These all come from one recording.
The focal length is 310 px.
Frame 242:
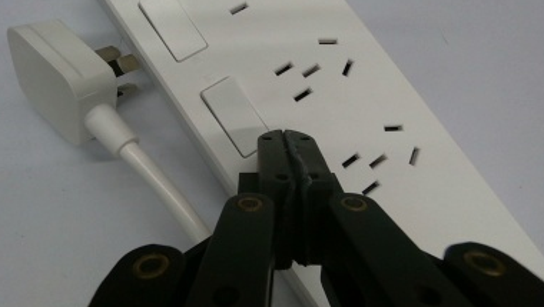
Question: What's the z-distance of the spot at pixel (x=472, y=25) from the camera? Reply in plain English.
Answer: It's roughly 177mm from the lens.

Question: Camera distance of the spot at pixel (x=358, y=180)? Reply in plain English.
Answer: Around 118mm.

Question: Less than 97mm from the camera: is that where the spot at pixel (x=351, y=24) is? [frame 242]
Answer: No.

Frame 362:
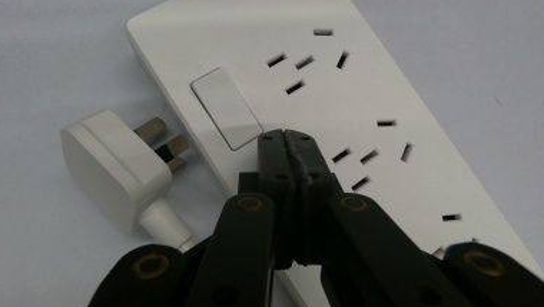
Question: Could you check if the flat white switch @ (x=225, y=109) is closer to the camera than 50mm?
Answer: No.

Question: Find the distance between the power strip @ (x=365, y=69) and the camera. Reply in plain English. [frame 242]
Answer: Close to 130mm.

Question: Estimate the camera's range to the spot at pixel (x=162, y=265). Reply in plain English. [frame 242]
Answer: It's about 60mm away.

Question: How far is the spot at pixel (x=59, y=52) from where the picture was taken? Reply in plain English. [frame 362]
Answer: 130mm, roughly.

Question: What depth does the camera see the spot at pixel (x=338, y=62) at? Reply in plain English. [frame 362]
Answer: Around 124mm.

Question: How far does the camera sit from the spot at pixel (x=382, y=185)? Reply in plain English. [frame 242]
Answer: Maybe 119mm.

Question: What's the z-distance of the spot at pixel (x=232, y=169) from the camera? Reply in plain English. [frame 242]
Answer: About 111mm from the camera.

